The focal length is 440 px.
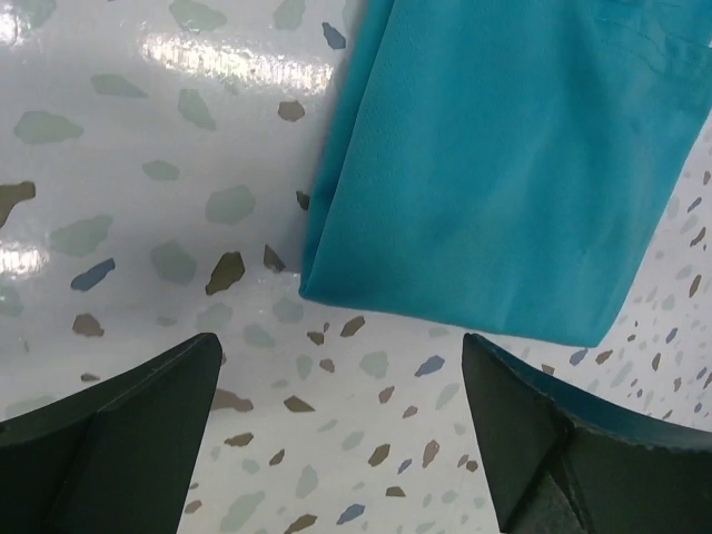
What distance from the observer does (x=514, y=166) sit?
7.99 inches

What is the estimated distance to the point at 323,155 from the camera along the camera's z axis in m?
0.176

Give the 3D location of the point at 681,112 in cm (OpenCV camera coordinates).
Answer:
(18.5, -9.2, 24.9)

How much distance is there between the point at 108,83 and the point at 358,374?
163mm

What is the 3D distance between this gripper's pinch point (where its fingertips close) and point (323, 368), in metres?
0.069

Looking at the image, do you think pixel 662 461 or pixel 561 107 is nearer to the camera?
pixel 662 461

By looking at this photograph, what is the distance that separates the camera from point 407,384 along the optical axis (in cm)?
24.2

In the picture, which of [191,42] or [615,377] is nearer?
[191,42]

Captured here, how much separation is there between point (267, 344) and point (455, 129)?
0.124 m

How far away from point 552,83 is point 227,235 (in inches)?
6.34

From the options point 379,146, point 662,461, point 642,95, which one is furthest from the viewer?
point 642,95

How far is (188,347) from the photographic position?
0.408 ft

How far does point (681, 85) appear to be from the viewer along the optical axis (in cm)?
24.2

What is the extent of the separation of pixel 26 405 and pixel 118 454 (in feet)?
0.345

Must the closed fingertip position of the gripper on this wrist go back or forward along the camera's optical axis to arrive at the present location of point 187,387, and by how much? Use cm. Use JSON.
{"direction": "back", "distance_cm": 3.0}

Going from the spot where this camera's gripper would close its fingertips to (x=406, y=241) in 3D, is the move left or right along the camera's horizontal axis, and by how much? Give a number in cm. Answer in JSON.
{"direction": "right", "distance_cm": 2.7}

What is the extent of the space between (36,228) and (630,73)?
0.881ft

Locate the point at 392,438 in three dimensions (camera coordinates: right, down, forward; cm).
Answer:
(1.7, 9.8, 25.2)

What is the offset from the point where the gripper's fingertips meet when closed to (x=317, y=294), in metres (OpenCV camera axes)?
(-0.011, -0.015, 0.030)

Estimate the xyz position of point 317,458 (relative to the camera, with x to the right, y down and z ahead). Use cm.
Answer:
(-2.4, 10.1, 23.1)

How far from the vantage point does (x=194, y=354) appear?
0.123m

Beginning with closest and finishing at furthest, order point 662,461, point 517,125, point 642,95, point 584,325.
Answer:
point 662,461 < point 517,125 < point 642,95 < point 584,325

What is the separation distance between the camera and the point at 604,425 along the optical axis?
72 mm

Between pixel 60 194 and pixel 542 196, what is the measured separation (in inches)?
8.09

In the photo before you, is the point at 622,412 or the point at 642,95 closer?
the point at 622,412

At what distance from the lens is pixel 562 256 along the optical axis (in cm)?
23.5

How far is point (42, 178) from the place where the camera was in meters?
0.137
